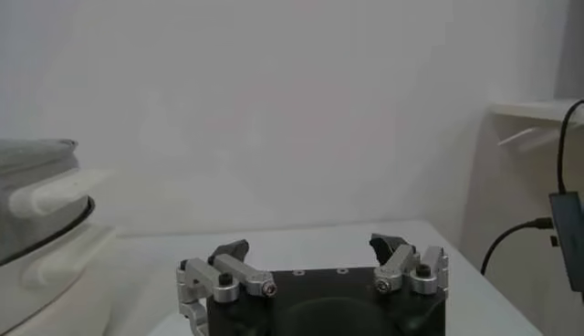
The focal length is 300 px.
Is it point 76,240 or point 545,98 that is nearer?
point 76,240

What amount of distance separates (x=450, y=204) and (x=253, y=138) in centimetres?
39.9

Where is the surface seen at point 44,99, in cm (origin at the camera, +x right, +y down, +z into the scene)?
(-45.1, -13.3, 53.6)

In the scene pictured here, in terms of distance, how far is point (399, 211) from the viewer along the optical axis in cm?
59.0

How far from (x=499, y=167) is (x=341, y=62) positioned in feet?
1.135

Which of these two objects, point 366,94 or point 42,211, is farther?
point 366,94

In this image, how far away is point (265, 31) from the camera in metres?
0.501

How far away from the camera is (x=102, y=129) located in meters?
0.550

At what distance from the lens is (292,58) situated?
1.680ft

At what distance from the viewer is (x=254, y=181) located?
0.577m

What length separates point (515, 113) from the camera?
1.528 feet

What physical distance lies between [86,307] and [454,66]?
0.624 m

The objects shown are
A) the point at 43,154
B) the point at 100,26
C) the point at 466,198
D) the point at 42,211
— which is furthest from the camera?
the point at 466,198

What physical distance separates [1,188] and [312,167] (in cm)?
42.7

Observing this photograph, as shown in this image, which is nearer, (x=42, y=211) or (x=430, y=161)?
(x=42, y=211)

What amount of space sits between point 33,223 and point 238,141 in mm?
338

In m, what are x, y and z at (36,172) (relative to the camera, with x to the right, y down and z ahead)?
(-0.226, -0.001, 0.261)

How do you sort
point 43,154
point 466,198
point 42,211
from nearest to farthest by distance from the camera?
point 42,211 → point 43,154 → point 466,198

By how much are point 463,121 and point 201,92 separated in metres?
0.470

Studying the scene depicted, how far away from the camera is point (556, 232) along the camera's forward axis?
369 millimetres

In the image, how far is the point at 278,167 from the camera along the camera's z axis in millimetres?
568

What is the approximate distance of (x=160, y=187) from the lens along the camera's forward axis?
1.912 ft

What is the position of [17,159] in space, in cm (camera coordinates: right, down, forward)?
(-23.1, -1.2, 24.8)
